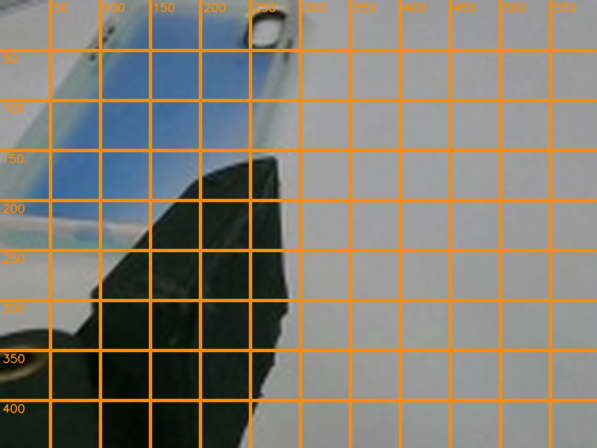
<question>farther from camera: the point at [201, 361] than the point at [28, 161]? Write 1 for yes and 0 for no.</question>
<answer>0</answer>
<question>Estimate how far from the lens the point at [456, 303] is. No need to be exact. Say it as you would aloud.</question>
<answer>Twenty-one centimetres</answer>
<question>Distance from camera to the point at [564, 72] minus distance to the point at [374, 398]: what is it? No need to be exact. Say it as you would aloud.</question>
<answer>Ten centimetres</answer>
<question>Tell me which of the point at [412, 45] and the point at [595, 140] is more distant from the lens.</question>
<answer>The point at [412, 45]</answer>
